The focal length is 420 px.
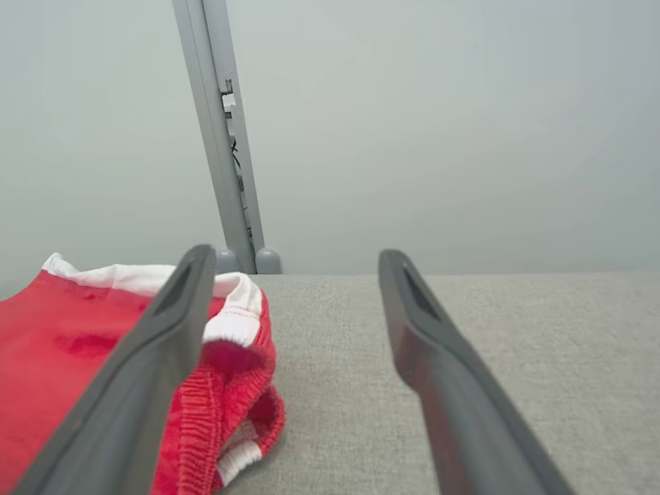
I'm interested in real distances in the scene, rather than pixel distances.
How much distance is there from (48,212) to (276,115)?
427 millimetres

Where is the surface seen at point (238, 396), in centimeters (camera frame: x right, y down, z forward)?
(-4.0, 6.3, 17.7)

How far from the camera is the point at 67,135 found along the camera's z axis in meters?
0.58

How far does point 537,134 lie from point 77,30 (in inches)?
23.82

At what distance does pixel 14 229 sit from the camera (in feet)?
2.21

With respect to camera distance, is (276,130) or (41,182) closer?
(276,130)

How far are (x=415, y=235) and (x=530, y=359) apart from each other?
368mm

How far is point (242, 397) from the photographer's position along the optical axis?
0.579 ft

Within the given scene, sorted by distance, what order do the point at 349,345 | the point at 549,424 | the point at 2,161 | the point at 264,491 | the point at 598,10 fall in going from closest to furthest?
the point at 264,491 < the point at 549,424 < the point at 349,345 < the point at 598,10 < the point at 2,161

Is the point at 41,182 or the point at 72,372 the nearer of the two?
the point at 72,372

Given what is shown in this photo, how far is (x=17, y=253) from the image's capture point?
0.70 metres

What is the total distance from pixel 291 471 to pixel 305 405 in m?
0.04

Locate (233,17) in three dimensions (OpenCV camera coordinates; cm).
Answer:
(-11.9, -28.2, 49.4)

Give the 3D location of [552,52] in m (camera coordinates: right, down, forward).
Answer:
(0.251, -0.221, 0.480)

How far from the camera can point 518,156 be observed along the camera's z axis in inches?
21.29

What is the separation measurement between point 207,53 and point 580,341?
51.0 cm

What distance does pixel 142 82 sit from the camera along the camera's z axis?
54.0 centimetres

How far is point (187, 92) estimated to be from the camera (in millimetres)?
543

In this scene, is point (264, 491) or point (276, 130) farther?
point (276, 130)

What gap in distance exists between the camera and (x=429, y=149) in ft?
1.80

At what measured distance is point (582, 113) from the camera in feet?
1.67

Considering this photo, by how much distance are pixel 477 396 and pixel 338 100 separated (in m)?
0.51

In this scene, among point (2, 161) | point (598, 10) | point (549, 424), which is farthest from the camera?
point (2, 161)
